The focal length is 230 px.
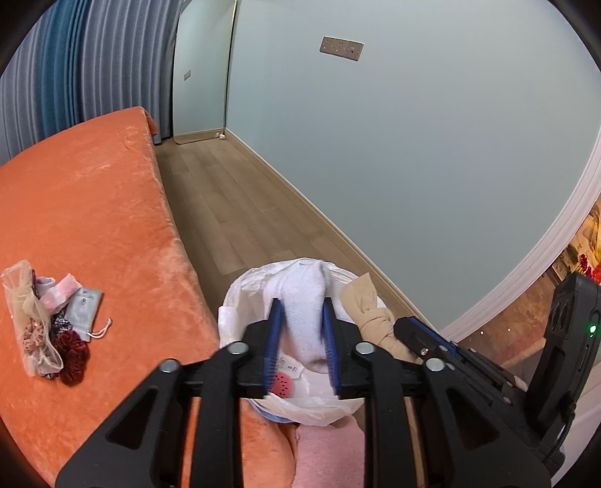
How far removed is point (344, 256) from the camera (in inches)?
46.10

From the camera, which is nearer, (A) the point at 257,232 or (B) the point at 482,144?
(B) the point at 482,144

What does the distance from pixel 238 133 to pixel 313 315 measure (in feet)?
6.38

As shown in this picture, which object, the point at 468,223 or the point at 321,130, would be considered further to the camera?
the point at 321,130

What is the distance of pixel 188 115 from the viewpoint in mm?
1625

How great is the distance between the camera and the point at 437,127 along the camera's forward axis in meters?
0.64

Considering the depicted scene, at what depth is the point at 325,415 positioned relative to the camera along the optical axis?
0.22 metres

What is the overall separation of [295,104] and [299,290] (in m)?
1.28

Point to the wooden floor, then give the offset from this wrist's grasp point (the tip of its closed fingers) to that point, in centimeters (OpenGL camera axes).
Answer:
(233, 196), offset (-40.1, 32.2, -119.0)

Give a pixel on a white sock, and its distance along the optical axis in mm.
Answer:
(304, 300), 129 mm

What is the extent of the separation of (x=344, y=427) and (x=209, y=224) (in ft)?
3.54

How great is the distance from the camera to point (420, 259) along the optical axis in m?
0.88

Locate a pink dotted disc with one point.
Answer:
(281, 380)

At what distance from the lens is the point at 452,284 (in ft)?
2.56

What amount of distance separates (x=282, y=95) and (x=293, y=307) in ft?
4.60

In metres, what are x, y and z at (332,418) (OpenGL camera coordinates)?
(0.038, -0.211, -0.220)

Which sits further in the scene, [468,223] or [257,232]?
[257,232]

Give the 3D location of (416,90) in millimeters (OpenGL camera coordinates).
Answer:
(422, 562, -628)

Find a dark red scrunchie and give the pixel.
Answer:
[72, 351]

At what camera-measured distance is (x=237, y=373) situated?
70 millimetres

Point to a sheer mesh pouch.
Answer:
[28, 322]

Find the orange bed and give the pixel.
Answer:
(93,196)

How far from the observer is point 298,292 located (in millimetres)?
132
